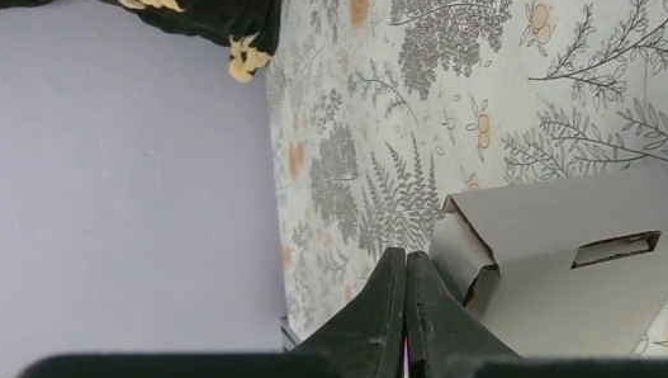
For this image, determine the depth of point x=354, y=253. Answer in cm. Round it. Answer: roughly 47 cm
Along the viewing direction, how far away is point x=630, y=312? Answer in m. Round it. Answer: roughly 0.16 m
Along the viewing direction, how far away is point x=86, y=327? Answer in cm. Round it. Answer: roughly 76 cm
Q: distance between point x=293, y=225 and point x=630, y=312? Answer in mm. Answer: roughly 544 mm
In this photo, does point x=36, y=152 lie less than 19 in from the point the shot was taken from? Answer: no
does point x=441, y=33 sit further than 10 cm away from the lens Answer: yes
